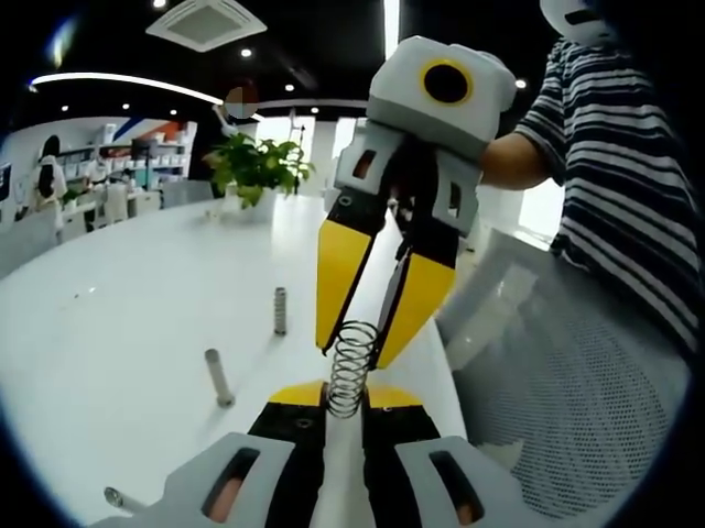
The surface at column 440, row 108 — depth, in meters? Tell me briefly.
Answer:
About 0.096 m.
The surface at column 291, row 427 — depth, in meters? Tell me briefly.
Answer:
About 0.066 m.
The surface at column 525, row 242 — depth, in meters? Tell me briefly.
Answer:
About 0.237 m.
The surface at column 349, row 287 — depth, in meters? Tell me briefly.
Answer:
About 0.084 m.
